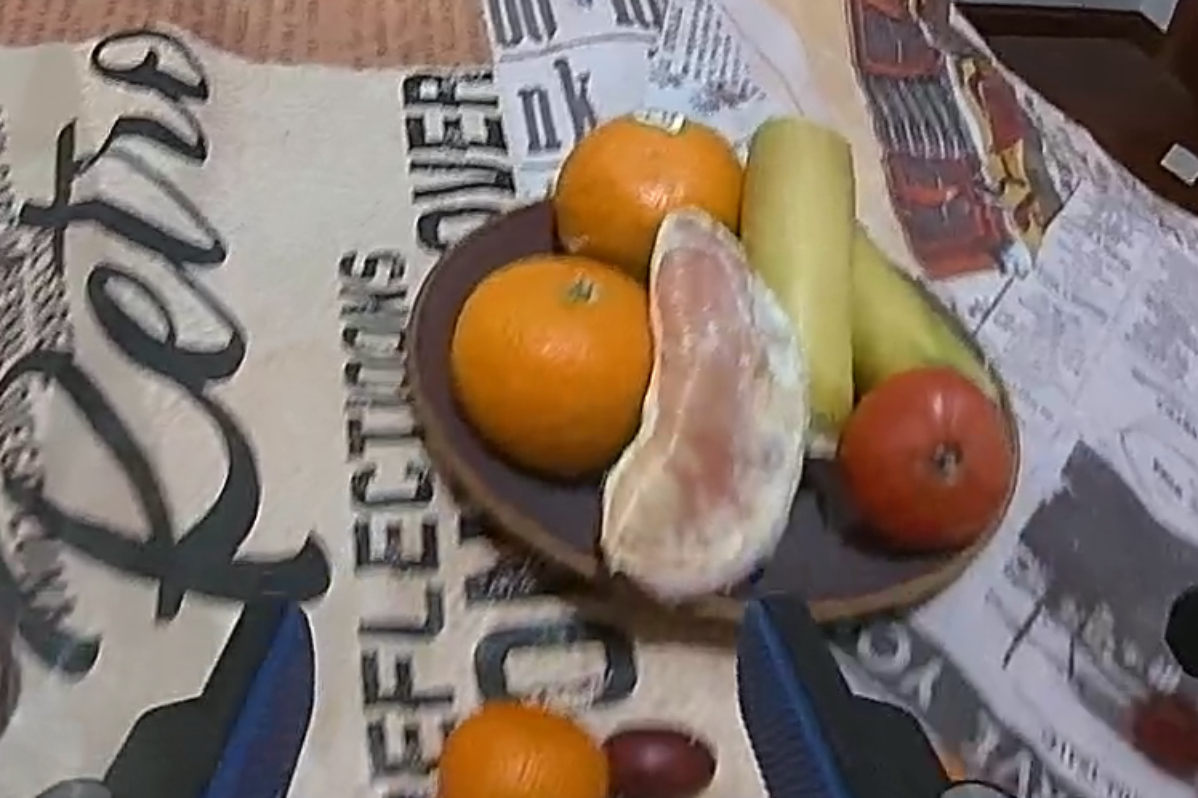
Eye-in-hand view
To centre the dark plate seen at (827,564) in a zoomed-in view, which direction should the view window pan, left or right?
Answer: right
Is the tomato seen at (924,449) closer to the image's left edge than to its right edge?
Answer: no
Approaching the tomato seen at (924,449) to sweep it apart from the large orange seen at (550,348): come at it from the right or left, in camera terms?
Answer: left
